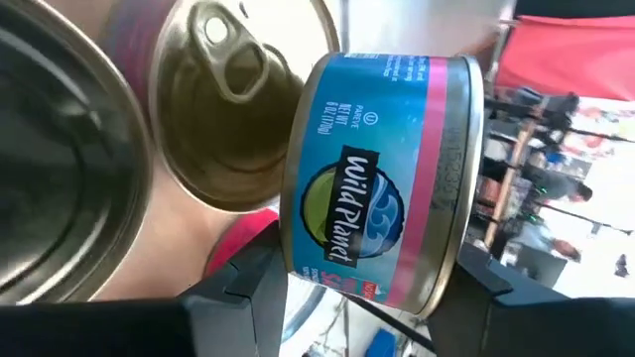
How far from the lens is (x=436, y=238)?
3.00 inches

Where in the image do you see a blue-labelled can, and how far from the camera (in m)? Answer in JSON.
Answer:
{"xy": [382, 178], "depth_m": 0.078}

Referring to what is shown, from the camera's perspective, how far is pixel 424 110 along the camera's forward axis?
78 mm

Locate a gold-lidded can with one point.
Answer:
[233, 109]

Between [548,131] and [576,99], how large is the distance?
1.754ft

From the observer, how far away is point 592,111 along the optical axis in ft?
12.151

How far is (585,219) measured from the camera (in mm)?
3594

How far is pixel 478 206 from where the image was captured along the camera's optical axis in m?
3.205

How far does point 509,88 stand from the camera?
3.748 meters

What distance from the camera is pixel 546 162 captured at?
349.5 cm

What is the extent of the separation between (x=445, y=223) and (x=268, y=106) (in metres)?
0.076

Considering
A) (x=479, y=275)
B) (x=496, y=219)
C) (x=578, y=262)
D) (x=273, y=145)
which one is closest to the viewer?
(x=479, y=275)

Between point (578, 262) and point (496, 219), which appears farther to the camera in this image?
point (578, 262)

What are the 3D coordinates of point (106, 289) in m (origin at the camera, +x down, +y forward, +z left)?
(0.045, 0.132, 0.089)

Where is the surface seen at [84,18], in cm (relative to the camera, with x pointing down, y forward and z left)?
(-4.9, 9.7, 7.2)

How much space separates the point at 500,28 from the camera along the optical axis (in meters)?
3.662

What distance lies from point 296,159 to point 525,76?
448.4cm

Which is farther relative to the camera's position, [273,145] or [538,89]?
[538,89]

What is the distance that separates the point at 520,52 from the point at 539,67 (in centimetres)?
27.4
